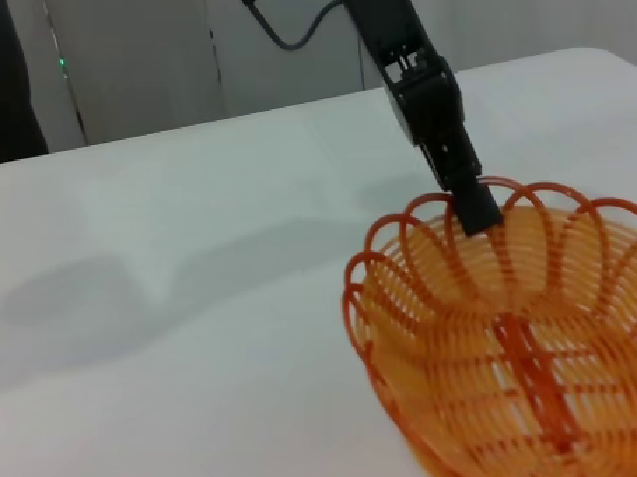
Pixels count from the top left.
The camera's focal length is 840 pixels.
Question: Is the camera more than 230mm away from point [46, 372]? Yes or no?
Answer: Yes

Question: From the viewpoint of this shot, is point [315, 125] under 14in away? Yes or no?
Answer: No

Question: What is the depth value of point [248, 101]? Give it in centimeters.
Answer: That's 193cm.

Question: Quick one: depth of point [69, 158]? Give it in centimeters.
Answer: About 75cm.

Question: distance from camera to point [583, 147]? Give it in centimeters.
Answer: Somewhere near 69cm.

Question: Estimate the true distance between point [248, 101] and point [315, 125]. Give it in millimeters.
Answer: The distance is about 1186mm.

